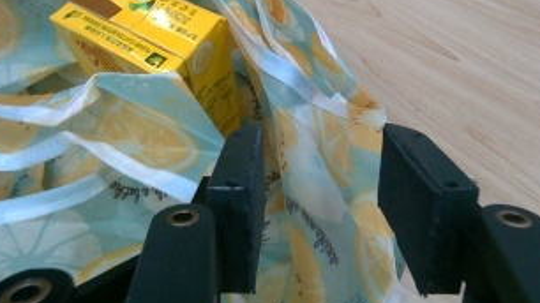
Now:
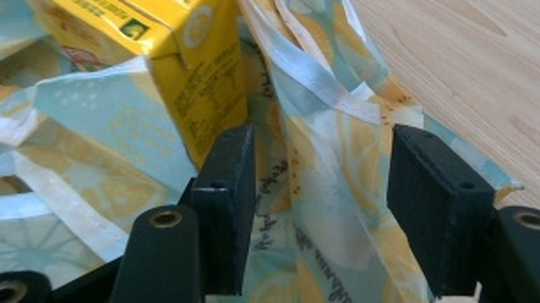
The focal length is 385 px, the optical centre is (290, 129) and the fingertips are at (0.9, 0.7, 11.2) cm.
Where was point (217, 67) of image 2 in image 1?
[216, 91]
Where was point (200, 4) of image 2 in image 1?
[203, 40]
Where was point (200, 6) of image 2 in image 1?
[203, 41]
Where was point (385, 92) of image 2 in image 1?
[355, 100]
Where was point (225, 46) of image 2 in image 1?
[222, 74]
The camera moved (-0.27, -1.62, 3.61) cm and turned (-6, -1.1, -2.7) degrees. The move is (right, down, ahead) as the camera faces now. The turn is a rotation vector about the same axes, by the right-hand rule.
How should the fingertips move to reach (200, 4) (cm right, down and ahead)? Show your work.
Match in image 1: (203, 40)
Lens distortion: small
With the camera's turn undone = (203, 40) rotated by (6, 1.1, 2.7) degrees = (214, -7)
Parallax in x = 214 - 200 = 14 px
Pixels from centre = 214 - 290 = -76 px
Depth = (focal length · move right - pixels from centre · move ahead) / parallax = (385 · (-0.27) - (-76) · 3.61) / 14 = (-103.95 - (-274.36)) / 14 = 170.41 / 14 = 12.2 cm
Right of the camera = (x - centre x) · depth / focal length = (200 - 290) · 12.2 / 385 = -2.9 cm
Down from the camera = (y - centre y) · depth / focal length = (4 - 129) · 12.2 / 385 = -4.0 cm
Offset = (right, down, depth) - fingertips = (-2.9, -4.0, 12.2) - (0.9, 0.7, 11.2) = (-3.8, -4.7, 1.0) cm
Would closing now pinch that exact spot? no
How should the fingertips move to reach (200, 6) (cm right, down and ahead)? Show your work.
Match in image 1: (203, 41)
Lens distortion: small
With the camera's turn undone = (203, 41) rotated by (6, 1.1, 2.7) degrees = (214, -6)
Parallax in x = 214 - 200 = 14 px
Pixels from centre = 214 - 290 = -76 px
Depth = (focal length · move right - pixels from centre · move ahead) / parallax = (385 · (-0.27) - (-76) · 3.61) / 14 = (-103.95 - (-274.36)) / 14 = 170.41 / 14 = 12.2 cm
Right of the camera = (x - centre x) · depth / focal length = (200 - 290) · 12.2 / 385 = -2.9 cm
Down from the camera = (y - centre y) · depth / focal length = (6 - 129) · 12.2 / 385 = -3.9 cm
Offset = (right, down, depth) - fingertips = (-2.9, -3.9, 12.2) - (0.9, 0.7, 11.2) = (-3.8, -4.6, 1.0) cm
Would closing now pinch that exact spot? no
